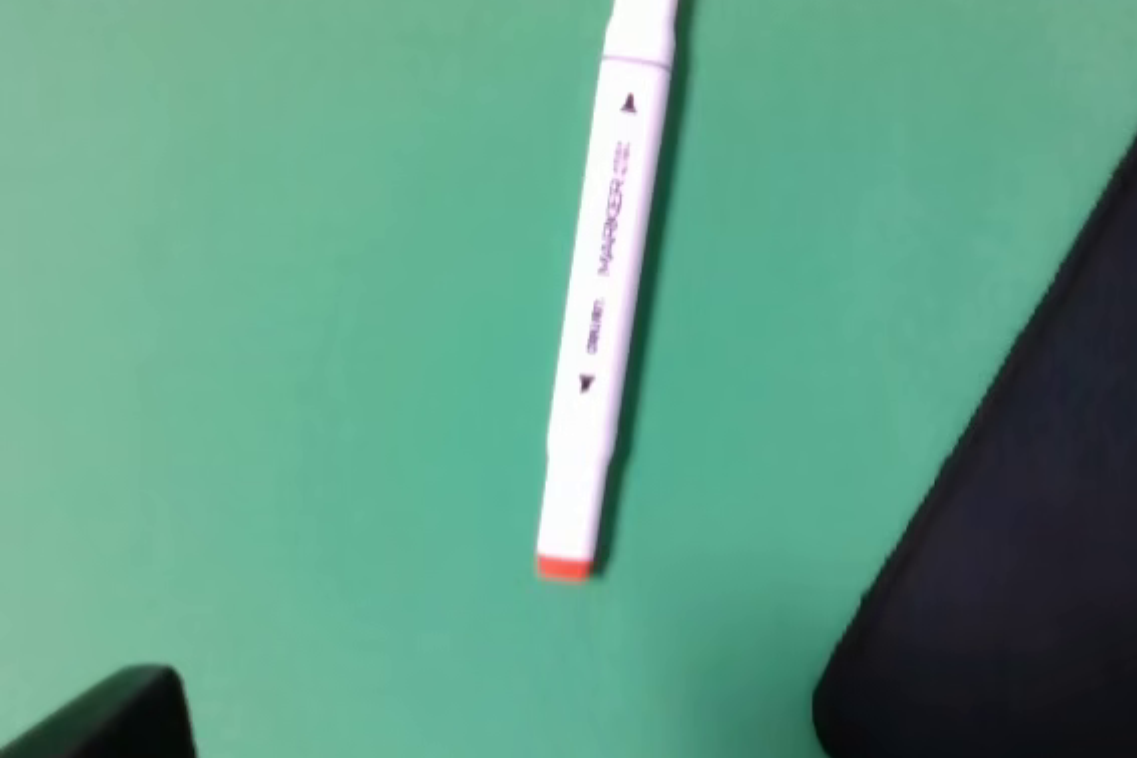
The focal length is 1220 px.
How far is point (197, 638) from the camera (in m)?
0.300
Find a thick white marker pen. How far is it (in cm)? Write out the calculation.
Position in the image: (630, 83)
Edges: (572, 258), (639, 268)
Span in pixels = sqrt((639 - 572)^2 + (268 - 258)^2) = 68 px
True span: about 1.6 cm
Distance from the camera = focal length * true span / span in pixels = 1220 * 1.6 / 68 = 28.7 cm
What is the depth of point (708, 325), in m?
0.290
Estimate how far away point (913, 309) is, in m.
0.288
